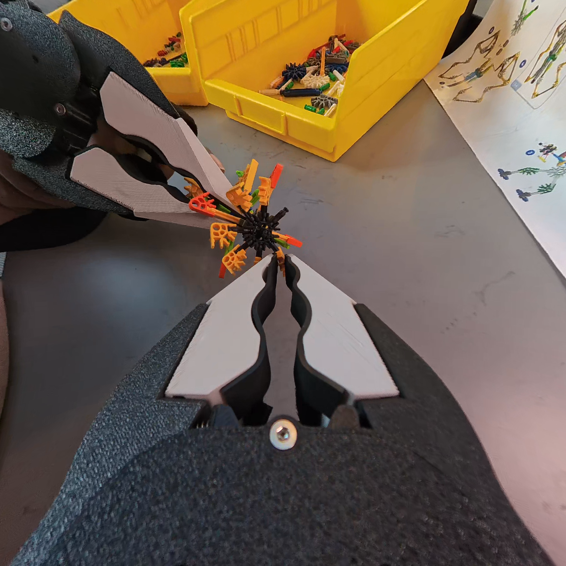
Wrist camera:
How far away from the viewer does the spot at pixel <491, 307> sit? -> Around 18.3 cm.
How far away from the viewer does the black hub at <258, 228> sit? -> Around 13.9 cm.
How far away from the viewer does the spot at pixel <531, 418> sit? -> Around 14.9 cm.
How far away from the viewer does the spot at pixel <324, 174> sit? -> Around 27.2 cm.
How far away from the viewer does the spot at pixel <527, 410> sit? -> Around 15.1 cm.
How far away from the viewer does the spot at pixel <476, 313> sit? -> Around 18.2 cm.
